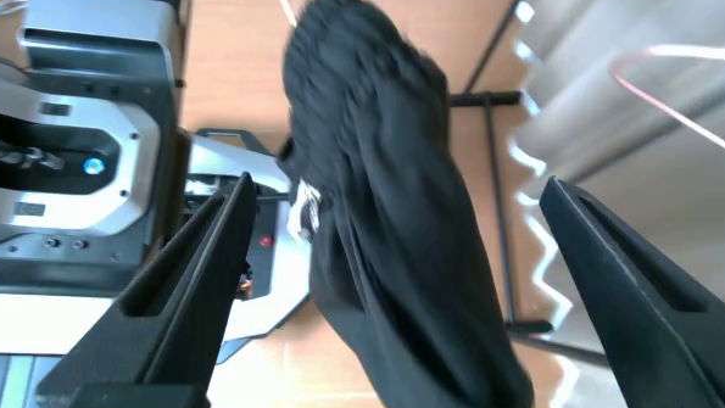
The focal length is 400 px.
Q: What's the camera depth reading for pixel x=530, y=16 in inches?
A: 50.6 inches.
Q: Between pixel x=661, y=166 and pixel x=467, y=104, how much farther out is the latter in inches?
A: 25.4 inches.
Q: Which is closer: pixel x=570, y=35, pixel x=635, y=60?
A: Pixel x=635, y=60.
Q: If you measured from the camera, would pixel x=29, y=356 or pixel x=629, y=177 be closer?
A: Pixel x=29, y=356.
Q: How far is pixel x=661, y=166 located from pixel x=530, y=16 in inches?
A: 31.9 inches.
Q: Give an estimate of the distance between pixel x=629, y=177 and pixel x=467, y=104. Report lengths in inches.
A: 25.9 inches.
